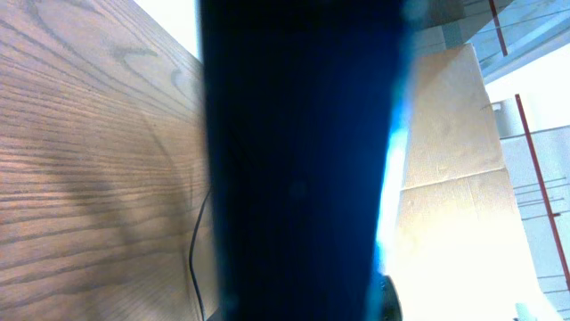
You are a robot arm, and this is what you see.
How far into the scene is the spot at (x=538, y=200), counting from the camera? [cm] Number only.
279.0
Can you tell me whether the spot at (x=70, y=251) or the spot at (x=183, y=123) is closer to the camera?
spot at (x=70, y=251)
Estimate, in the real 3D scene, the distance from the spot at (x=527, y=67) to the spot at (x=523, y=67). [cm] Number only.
3.0
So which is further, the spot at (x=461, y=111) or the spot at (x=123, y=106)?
spot at (x=461, y=111)
